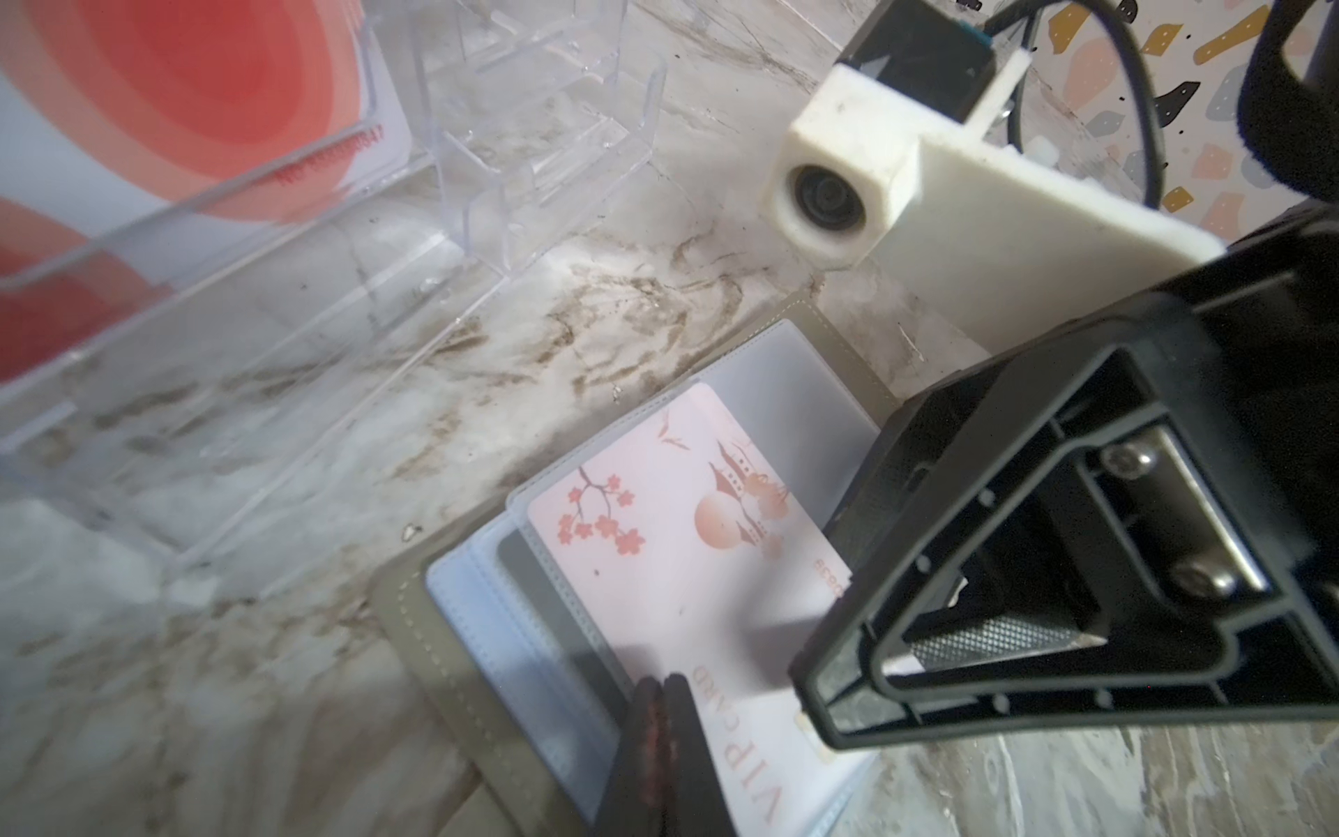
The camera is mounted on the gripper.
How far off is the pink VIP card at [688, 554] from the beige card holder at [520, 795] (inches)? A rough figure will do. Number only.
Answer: 2
